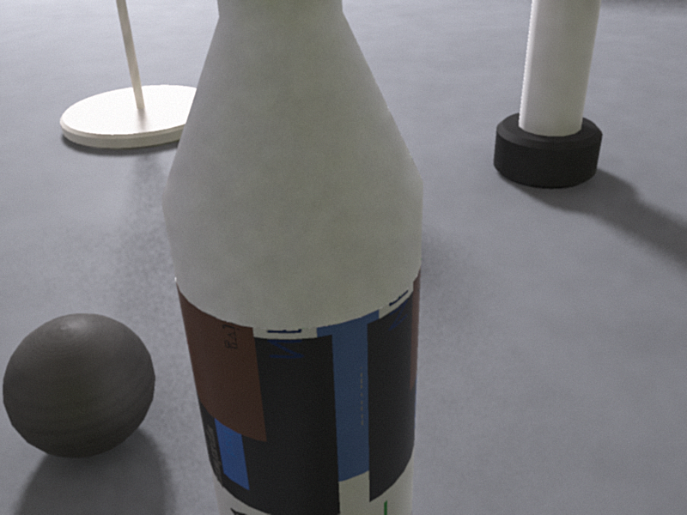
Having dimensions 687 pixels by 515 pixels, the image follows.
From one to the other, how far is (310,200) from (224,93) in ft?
0.091

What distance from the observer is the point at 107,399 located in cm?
24.7

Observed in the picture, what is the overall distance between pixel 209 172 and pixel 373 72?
2.071ft

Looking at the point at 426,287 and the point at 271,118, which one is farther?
the point at 426,287

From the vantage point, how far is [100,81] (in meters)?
0.740

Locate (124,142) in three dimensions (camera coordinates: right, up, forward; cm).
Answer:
(-18.1, 9.6, 55.6)

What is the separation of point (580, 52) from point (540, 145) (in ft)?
0.209

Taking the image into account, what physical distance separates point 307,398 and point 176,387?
0.552 feet

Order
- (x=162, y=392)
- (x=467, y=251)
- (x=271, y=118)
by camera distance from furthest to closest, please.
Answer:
1. (x=467, y=251)
2. (x=162, y=392)
3. (x=271, y=118)

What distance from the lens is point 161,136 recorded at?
562 millimetres

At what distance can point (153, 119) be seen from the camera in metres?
0.584

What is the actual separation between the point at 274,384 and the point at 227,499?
0.055 m

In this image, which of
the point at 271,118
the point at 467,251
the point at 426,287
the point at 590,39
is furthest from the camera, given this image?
the point at 590,39

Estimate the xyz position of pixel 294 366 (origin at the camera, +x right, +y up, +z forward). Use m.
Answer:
(-0.011, -0.025, 0.151)

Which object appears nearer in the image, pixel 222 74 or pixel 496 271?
pixel 222 74

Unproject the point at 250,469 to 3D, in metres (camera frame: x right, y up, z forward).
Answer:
(-0.024, -0.055, 0.173)

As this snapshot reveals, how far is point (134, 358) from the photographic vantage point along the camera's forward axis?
0.852 feet

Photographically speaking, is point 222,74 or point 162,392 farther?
point 162,392

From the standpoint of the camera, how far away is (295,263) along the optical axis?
0.138 metres

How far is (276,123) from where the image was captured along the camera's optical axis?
133mm

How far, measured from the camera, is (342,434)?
0.165 metres

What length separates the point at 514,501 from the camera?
0.817 feet

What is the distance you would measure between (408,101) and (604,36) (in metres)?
0.357
